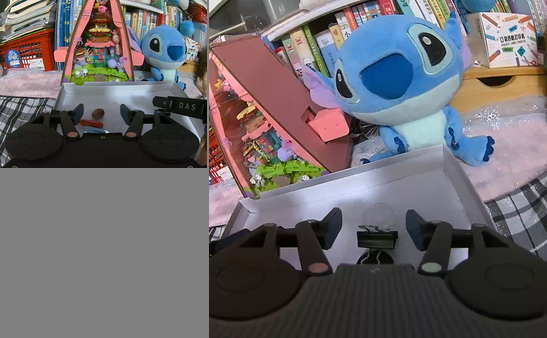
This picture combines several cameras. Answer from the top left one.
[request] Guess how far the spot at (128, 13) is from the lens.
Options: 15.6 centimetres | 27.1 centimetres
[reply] 27.1 centimetres
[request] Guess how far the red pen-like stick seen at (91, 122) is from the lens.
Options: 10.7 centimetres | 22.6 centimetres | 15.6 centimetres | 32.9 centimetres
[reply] 15.6 centimetres
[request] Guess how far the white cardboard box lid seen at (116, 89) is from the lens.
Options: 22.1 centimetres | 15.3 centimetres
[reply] 22.1 centimetres
